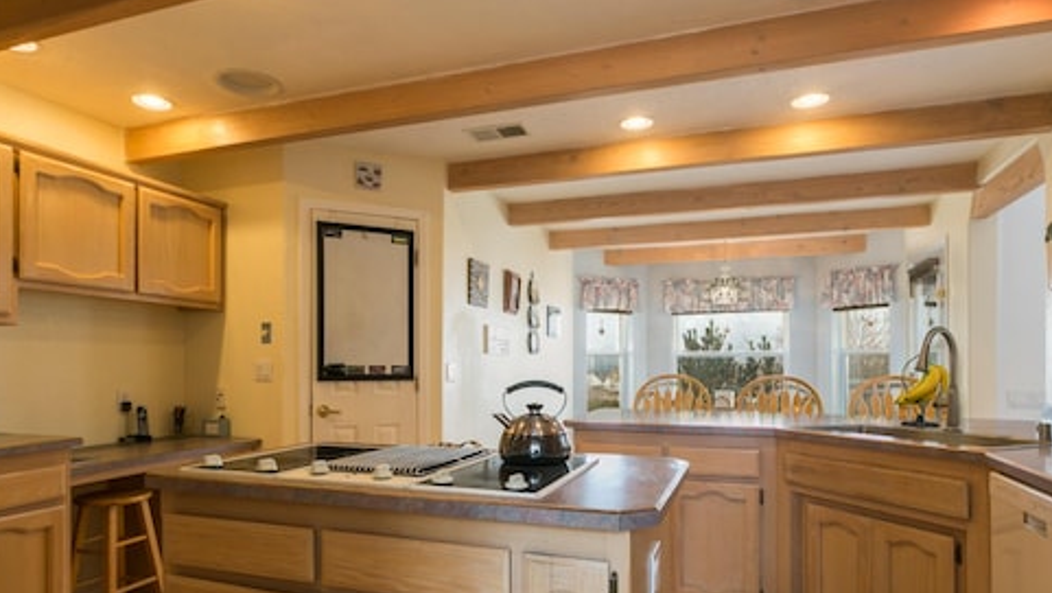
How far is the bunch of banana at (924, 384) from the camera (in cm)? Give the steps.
Endpoints: (900, 406), (943, 366)
True size ≈ 23.6 cm
Size in the image = √((943 - 900)² + (406 - 366)²) = 59 px
Focal length ≈ 640 px
Depth = focal length · true size / size in the image = 640 · 23.6 / 59 = 256.0 cm
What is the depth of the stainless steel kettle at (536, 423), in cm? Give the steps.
Endpoints: (532, 379), (532, 466)
True size ≈ 22.2 cm
Size in the image = 466 - 379 = 87 px
Depth = focal length · true size / size in the image = 640 · 22.2 / 87 = 163.3 cm
